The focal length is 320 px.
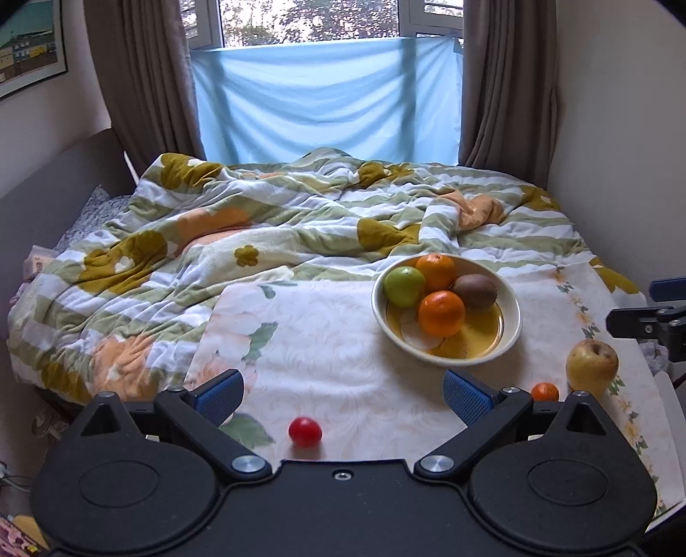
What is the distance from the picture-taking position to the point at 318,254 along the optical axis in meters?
0.81

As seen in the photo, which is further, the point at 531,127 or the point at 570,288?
the point at 531,127

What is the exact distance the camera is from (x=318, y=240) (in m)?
0.81

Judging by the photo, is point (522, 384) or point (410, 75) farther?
point (410, 75)

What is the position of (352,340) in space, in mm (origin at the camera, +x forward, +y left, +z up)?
(386, -11, -50)

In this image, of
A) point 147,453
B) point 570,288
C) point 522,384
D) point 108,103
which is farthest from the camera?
point 108,103

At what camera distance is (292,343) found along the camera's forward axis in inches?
15.26

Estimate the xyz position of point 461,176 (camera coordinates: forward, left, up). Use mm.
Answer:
(1152, -471, 494)

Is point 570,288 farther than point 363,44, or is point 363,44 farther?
point 363,44

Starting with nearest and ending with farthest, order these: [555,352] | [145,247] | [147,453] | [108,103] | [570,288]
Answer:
[147,453] → [555,352] → [570,288] → [145,247] → [108,103]

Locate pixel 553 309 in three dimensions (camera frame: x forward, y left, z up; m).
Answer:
(0.400, -0.311, -0.014)

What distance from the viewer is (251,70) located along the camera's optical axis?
116.1 centimetres

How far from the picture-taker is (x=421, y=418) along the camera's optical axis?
0.31 metres

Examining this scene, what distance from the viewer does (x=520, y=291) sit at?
43.5 cm

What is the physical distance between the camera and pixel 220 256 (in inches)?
30.37

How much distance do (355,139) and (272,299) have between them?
1.24m

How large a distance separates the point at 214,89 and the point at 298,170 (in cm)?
68.0

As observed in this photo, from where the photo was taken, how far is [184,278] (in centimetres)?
76.0

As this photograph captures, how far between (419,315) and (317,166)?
3.265 ft

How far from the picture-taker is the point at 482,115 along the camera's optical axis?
116.8 cm

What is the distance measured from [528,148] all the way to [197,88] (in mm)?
1600

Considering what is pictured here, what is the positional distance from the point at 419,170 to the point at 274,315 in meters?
0.95

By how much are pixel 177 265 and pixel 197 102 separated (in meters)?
0.96
